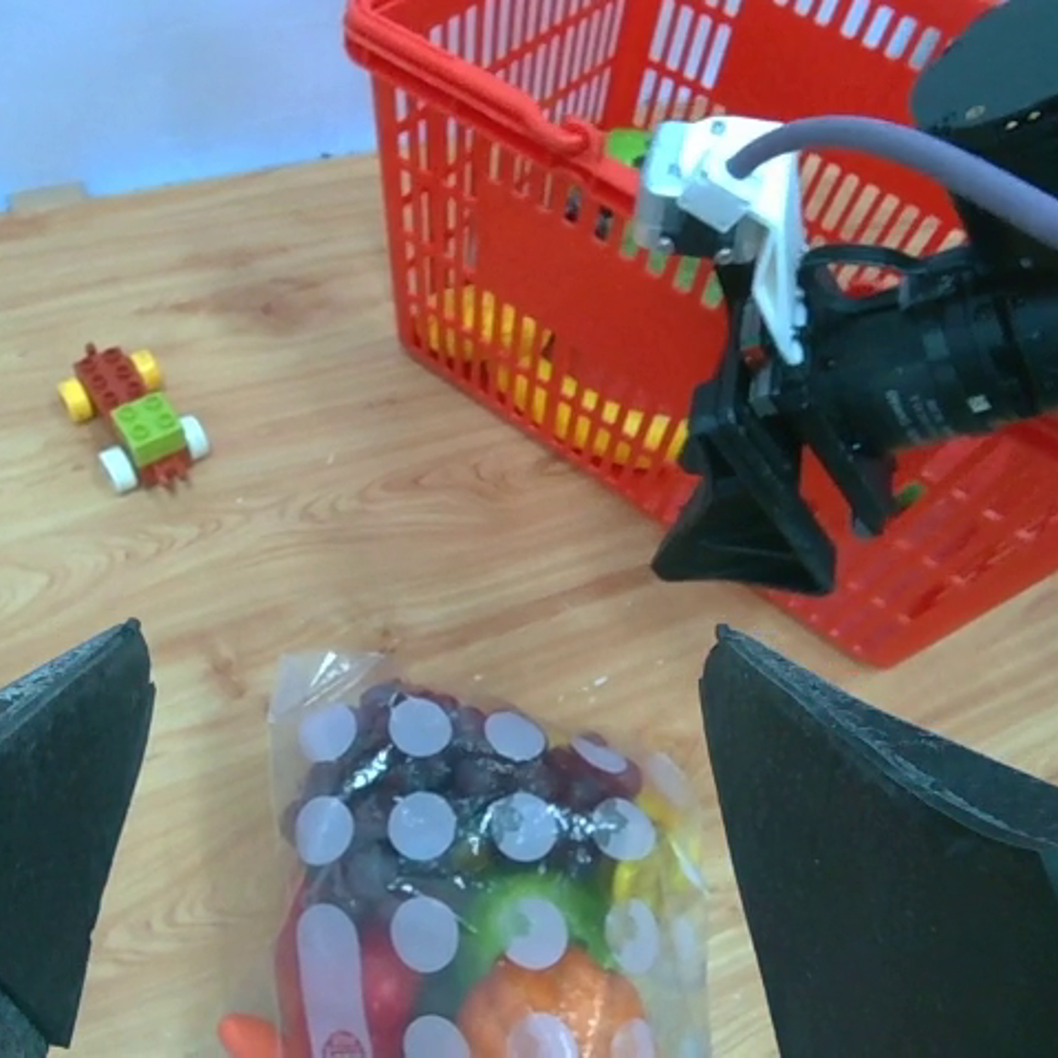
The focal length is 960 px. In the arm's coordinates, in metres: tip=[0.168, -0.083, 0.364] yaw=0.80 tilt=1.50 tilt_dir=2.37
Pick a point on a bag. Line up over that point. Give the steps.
Bag: at (492, 924)
Going straight down, the gripper lands at: (378, 964)
Gap right in the image ≈ 0.041 m
Gap up in the image ≈ 0.012 m
Image right, in the arm's axes = (cos(yaw), sin(yaw)) = (cos(0.80), sin(0.80)) = (0.697, 0.717)
Image up, in the arm's axes = (-sin(yaw), cos(yaw)) = (-0.717, 0.697)
Move = gap right × image right + gap up × image up = 0.041 × (0.697, 0.717) + 0.012 × (-0.717, 0.697) = (0.020, 0.038) m
Target = tip + move = (0.168, -0.083) + (0.020, 0.038) = (0.188, -0.045) m
Distance to move = √(0.020² + 0.038²) = 0.043 m
Lined up to begin with (within 0.02 m)? 0.043 ≥ 0.02, so no
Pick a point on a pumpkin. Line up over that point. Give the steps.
Pumpkin: at (565, 1008)
Going straight down, the gripper lands at: (378, 964)
Gap right in the image ≈ 0.066 m
Gap up in the image ≈ -0.016 m
Image right, in the arm's axes = (cos(yaw), sin(yaw)) = (cos(0.80), sin(0.80)) = (0.697, 0.717)
Image up, in the arm's axes = (-sin(yaw), cos(yaw)) = (-0.717, 0.697)
Move = gap right × image right + gap up × image up = 0.066 × (0.697, 0.717) + (-0.016) × (-0.717, 0.697) = (0.057, 0.036) m
Target = tip + move = (0.168, -0.083) + (0.057, 0.036) = (0.225, -0.047) m
Distance to move = √(0.057² + 0.036²) = 0.067 m
Lined up to begin with (within 0.02 m)? 0.067 ≥ 0.02, so no
